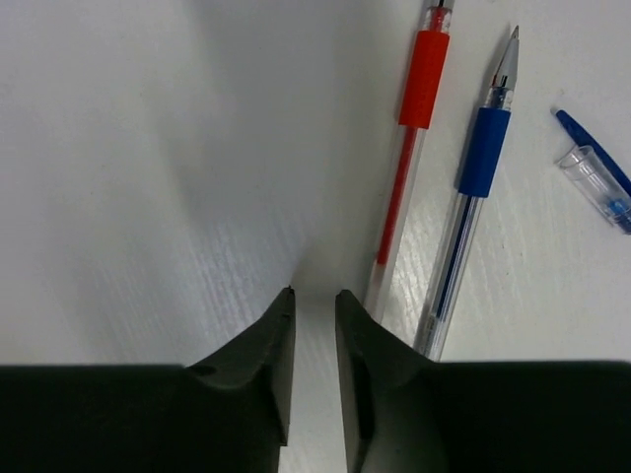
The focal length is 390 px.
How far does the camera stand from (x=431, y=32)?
0.120 metres

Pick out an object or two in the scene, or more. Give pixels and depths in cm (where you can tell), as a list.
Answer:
- loose clear-blue cap (595,177)
- red pen (412,138): 13.4 cm
- blue pen (475,197): 13.7 cm

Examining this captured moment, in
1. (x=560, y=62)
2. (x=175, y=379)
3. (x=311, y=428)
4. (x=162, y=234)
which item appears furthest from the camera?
(x=311, y=428)

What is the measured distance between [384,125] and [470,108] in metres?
0.030

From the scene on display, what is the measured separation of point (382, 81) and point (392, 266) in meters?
0.066

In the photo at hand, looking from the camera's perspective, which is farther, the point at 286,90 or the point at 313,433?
the point at 313,433

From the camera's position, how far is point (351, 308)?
0.405 feet

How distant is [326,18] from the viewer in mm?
126

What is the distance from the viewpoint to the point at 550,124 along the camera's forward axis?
0.131 m

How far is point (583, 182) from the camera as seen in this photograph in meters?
0.136

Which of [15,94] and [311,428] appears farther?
[311,428]

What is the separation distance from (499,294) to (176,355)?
0.134m

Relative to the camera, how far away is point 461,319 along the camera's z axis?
6.03 inches

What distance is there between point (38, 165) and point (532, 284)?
192 mm

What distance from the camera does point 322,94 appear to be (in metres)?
0.132

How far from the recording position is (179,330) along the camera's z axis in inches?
6.29

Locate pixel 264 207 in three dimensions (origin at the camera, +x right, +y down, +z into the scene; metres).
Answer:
(-0.021, -0.013, 0.144)

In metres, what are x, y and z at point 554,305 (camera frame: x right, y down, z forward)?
(0.090, 0.025, 0.150)
